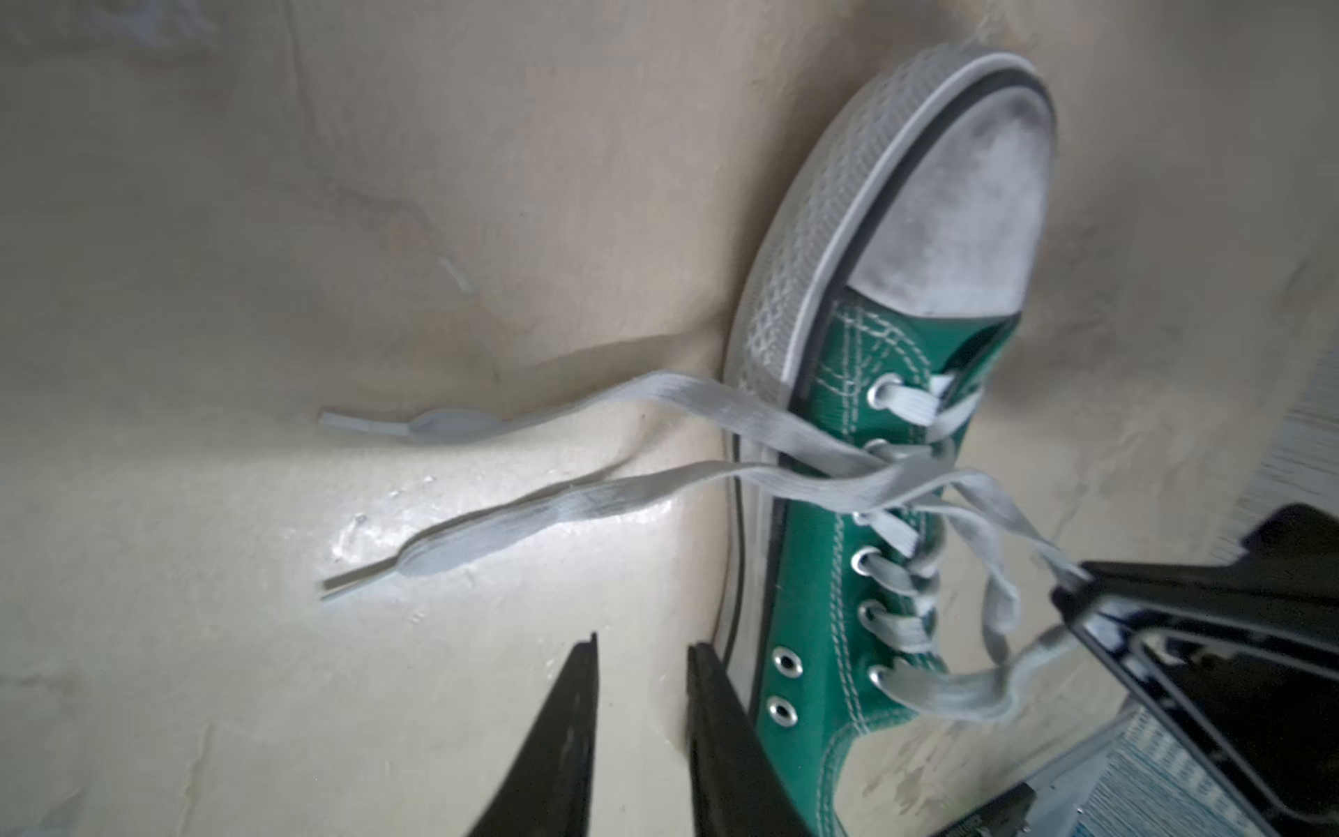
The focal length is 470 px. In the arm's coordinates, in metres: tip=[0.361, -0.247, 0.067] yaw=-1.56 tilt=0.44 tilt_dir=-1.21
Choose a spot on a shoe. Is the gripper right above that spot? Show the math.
Shoe: at (876, 321)
Spot straight below the gripper: (568, 532)
Gap right in the picture ≈ 0.064 m
Gap up in the picture ≈ 0.060 m
Picture right, in the arm's axes = (cos(yaw), sin(yaw)) = (cos(-1.56), sin(-1.56)) = (0.011, -1.000)
Picture up, in the arm's axes = (-sin(yaw), cos(yaw)) = (1.000, 0.011)
Move = gap right * picture right + gap up * picture up = 0.064 * (0.011, -1.000) + 0.060 * (1.000, 0.011) = (0.061, -0.063) m
Goal = tip + move = (0.361, -0.247) + (0.061, -0.063) = (0.422, -0.310) m
Distance to move = sqrt(0.061^2 + (-0.063)^2) = 0.088 m
Lined up (within 0.02 m)? 0.088 >= 0.02, so no
